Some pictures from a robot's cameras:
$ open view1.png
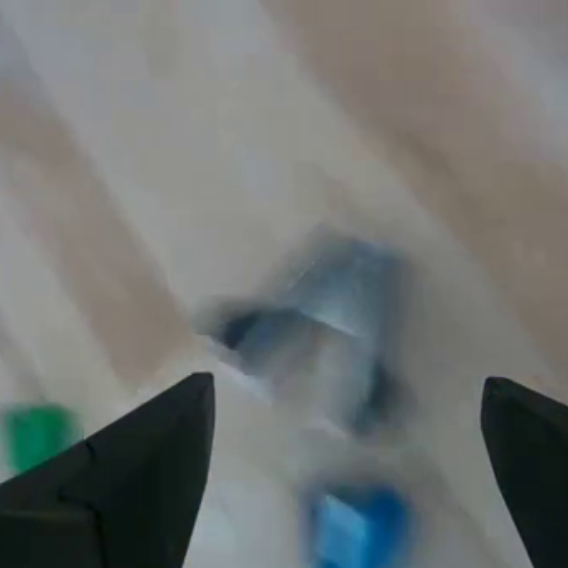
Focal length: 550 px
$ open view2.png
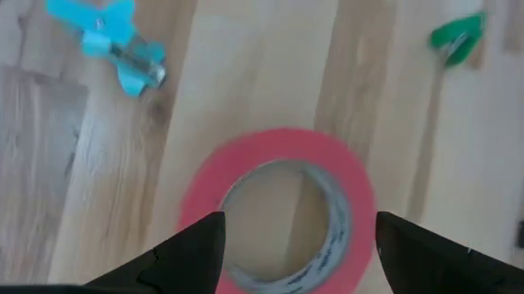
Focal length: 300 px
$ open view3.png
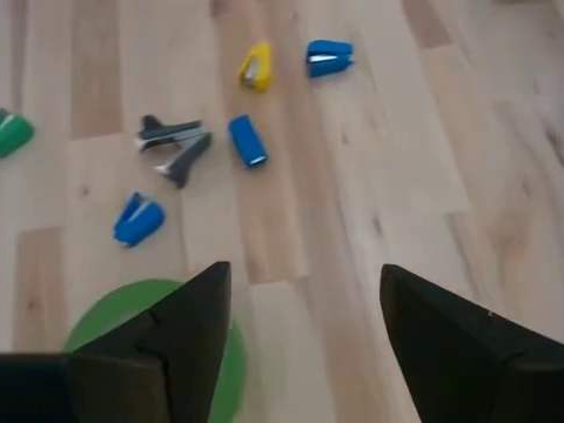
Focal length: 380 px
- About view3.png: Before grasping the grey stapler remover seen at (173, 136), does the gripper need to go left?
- Yes.
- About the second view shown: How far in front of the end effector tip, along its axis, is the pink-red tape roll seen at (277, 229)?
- About 0.075 metres along the axis.
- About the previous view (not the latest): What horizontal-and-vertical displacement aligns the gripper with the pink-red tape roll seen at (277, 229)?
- Jog 0.008 metres left and 0.047 metres down.
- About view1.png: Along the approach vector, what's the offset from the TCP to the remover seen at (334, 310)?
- Approximately 0.047 metres.
